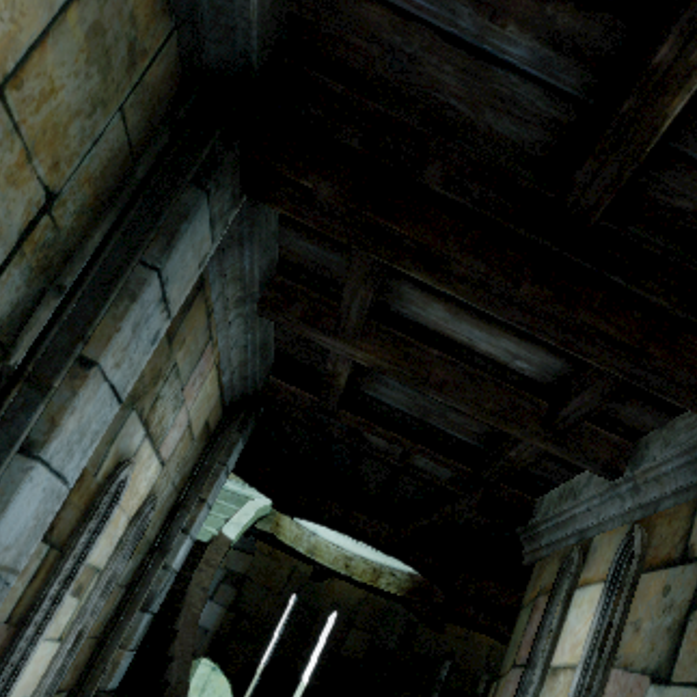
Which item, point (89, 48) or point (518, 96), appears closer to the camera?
point (89, 48)

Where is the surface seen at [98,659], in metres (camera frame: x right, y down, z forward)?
(-2.06, 2.57, 5.39)

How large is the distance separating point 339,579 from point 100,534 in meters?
11.0

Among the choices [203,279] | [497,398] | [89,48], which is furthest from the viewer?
[497,398]

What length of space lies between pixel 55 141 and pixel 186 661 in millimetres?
7744

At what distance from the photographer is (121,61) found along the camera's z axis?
2.57m

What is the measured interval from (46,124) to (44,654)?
3.38 m

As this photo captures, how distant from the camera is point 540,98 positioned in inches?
121

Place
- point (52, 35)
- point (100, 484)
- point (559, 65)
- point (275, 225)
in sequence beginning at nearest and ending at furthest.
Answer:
point (52, 35) → point (559, 65) → point (100, 484) → point (275, 225)

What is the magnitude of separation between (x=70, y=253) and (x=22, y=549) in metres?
1.18

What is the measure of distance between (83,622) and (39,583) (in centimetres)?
109

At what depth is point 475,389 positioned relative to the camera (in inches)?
194

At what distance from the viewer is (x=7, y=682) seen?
3.71m

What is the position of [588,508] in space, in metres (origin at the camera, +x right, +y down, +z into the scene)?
(1.93, 1.30, 5.30)

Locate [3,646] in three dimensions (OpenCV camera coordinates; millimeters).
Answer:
(-1817, 1582, 3494)

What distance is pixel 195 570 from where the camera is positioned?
31.7ft

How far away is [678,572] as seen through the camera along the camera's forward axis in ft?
12.2

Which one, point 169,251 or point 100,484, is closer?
point 169,251

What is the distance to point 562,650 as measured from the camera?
15.3 ft

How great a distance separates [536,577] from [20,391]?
505 cm

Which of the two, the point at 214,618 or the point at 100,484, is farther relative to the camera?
the point at 214,618

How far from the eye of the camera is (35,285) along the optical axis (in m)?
2.55

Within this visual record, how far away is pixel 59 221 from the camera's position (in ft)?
8.36
